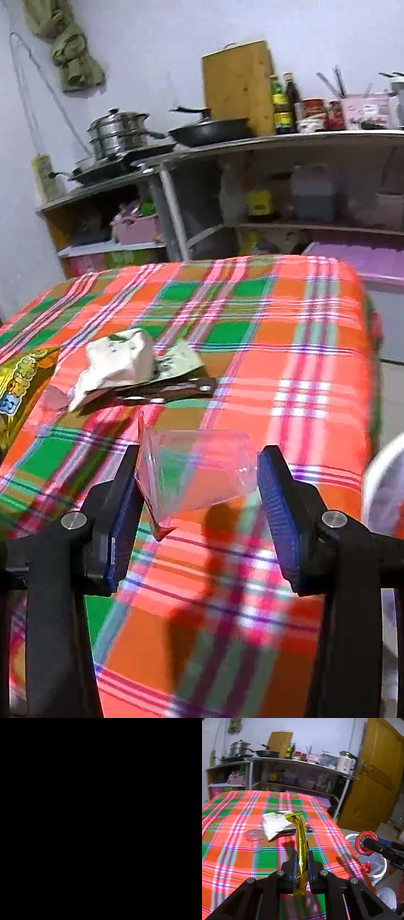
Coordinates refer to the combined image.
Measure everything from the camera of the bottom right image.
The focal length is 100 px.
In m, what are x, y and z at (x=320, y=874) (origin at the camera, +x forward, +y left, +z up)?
(0.069, -0.014, -0.044)

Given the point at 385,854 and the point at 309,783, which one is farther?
the point at 309,783

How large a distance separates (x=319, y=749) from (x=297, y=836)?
1.191 metres

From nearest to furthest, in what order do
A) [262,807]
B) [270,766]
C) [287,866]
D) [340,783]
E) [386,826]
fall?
[287,866] < [262,807] < [270,766] < [340,783] < [386,826]

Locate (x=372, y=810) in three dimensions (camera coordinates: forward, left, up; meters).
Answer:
(1.167, -1.010, 0.155)

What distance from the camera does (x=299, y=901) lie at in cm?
12.3

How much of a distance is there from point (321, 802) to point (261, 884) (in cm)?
109.2

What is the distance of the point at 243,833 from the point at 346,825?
1.329 meters

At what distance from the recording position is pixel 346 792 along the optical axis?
114.0 centimetres

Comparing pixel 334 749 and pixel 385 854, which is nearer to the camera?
pixel 385 854

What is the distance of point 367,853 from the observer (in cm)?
14.6

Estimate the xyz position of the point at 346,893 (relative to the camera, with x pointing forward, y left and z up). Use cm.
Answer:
(5.4, -3.4, -5.7)

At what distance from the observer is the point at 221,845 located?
17.4 cm

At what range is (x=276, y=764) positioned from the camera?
108.3 cm

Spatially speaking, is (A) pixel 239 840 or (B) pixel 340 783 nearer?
(A) pixel 239 840

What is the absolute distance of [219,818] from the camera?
25.0 centimetres

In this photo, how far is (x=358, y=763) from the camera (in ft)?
2.952

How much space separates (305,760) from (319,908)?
4.184 feet

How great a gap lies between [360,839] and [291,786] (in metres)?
1.161

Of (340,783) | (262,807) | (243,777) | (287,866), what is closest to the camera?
(287,866)

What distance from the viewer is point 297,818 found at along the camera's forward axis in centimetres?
14.2

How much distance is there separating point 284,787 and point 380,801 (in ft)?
4.536

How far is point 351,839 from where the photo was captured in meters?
0.425
